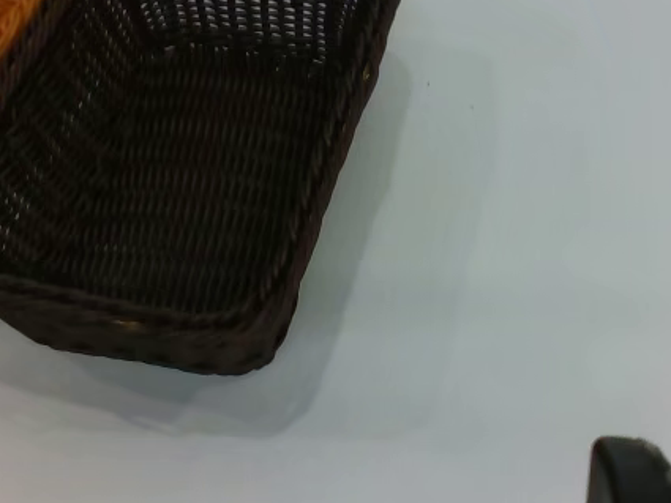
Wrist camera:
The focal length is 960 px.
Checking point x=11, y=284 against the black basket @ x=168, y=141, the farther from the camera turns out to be the black basket @ x=168, y=141.
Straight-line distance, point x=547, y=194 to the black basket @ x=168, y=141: 0.24 metres.
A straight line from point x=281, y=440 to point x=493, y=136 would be 0.24 metres long.
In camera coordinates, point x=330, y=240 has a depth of 0.57 metres.
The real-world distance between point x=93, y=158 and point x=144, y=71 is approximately 0.08 metres.
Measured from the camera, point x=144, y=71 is 0.65 metres away.
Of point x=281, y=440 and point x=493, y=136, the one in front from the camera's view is point x=281, y=440.
